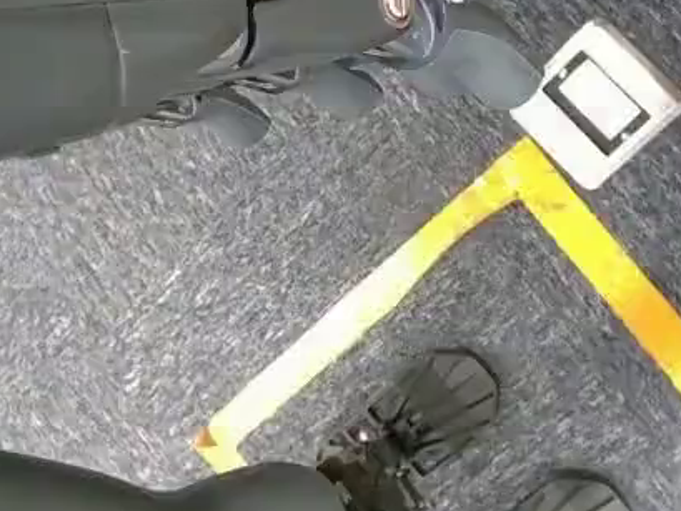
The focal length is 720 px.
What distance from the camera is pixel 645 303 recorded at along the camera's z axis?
66.0cm

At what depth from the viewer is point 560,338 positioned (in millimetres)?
693

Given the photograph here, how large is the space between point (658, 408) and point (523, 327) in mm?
144

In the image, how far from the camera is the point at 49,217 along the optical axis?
37.25 inches

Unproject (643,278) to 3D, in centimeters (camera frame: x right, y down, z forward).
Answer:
(28.1, 2.2, 65.9)

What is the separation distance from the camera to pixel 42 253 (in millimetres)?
958

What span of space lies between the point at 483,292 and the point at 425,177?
131mm

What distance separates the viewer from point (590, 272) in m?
0.677

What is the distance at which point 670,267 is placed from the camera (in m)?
0.648

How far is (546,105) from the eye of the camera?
67.5 centimetres

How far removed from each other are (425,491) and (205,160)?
44.8cm

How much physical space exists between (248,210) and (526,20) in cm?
35.8

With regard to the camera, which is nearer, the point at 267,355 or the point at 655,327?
the point at 655,327

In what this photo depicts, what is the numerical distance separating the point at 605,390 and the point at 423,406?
0.593ft

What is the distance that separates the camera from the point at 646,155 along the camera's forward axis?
2.122ft

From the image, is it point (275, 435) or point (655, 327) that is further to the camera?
point (275, 435)

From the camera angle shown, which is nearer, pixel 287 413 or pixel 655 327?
pixel 655 327

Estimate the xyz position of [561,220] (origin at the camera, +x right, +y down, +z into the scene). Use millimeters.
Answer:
(212, -33, 682)

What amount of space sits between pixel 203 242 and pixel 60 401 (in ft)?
1.104

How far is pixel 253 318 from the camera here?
2.733 ft

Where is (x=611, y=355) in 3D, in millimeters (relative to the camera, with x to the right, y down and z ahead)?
(258, 95, 676)
